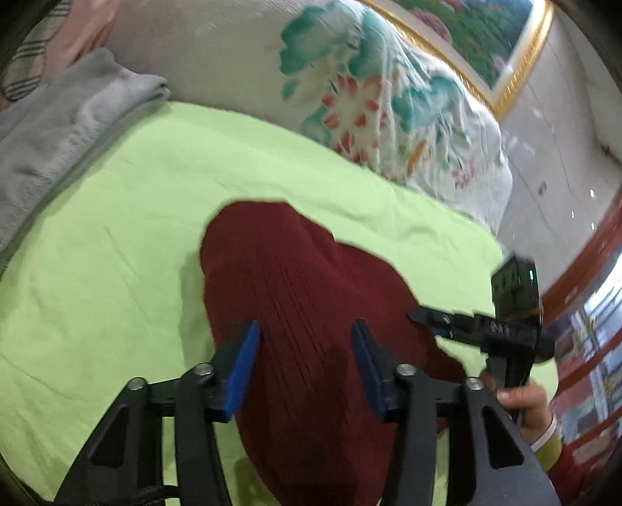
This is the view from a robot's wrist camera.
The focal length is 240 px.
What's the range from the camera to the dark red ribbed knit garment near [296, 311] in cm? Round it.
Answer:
14 centimetres
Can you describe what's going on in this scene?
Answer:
A black gripper is held over a dark red knitted item spread on a bed, and a person's hand holds another black device at the right. Folded grey cloth and a floral-patterned fabric lie farther back. A gold-framed picture and a shiny tiled surface can be seen behind the bed.
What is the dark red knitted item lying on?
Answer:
It is lying on a light green sheet.
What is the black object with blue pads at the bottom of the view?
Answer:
It is a two-jawed gripper.
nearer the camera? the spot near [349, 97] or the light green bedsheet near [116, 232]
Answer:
the light green bedsheet
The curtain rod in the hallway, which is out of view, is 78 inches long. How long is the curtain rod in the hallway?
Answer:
The curtain rod in the hallway is 78 inches long.
